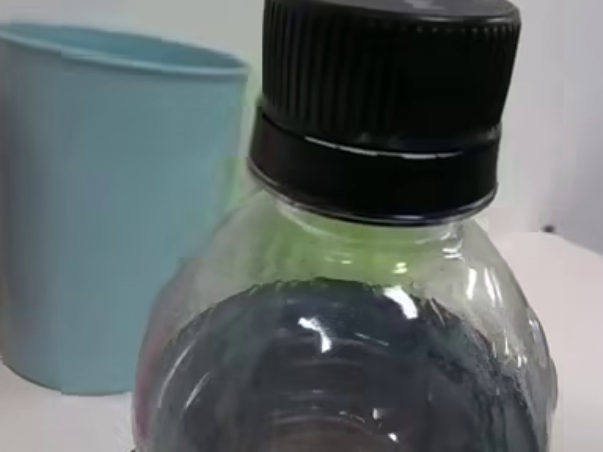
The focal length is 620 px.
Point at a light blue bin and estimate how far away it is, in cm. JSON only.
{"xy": [102, 168], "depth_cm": 35.4}
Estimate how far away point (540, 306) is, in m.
0.704
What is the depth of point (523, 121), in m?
0.833
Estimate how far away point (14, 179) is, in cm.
37.0
